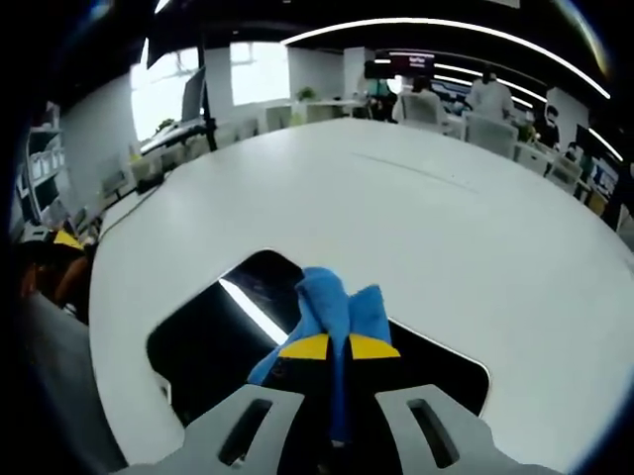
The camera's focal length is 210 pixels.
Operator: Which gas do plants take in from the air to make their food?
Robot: Carbon dioxide
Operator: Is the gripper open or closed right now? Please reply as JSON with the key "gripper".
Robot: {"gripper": "closed"}
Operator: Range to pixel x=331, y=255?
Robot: approx. 19.7 cm
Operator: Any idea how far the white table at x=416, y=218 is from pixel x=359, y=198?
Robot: approx. 8.2 cm
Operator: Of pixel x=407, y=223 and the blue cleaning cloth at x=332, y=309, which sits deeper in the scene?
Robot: pixel x=407, y=223
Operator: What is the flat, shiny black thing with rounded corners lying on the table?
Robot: It looks like a tablet or a similar device with a glossy dark screen.
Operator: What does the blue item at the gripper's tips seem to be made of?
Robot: It seems to be made of soft fabric.
